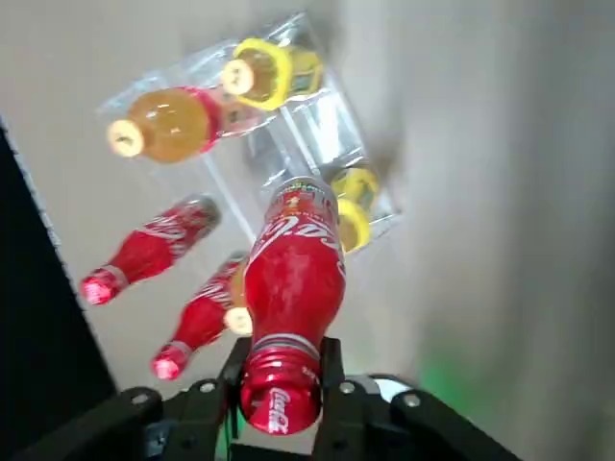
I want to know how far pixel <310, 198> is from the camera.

23.8 centimeters.

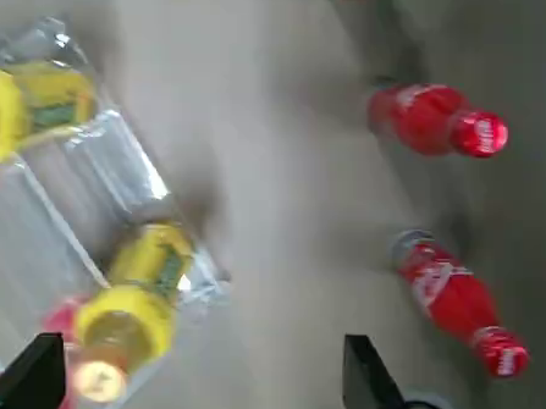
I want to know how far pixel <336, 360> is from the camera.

53.8 centimeters.

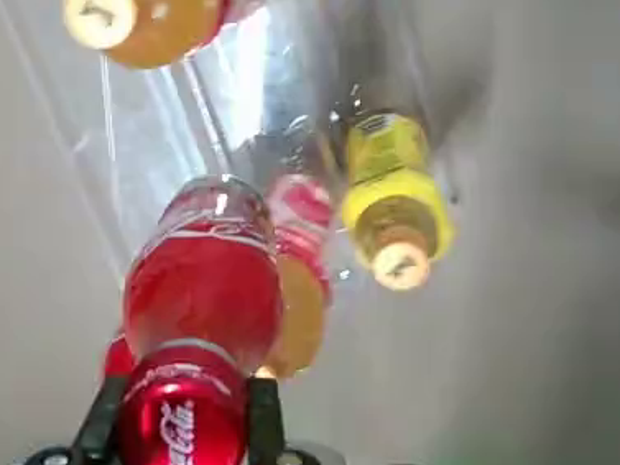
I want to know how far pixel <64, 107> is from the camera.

38.8 centimeters.

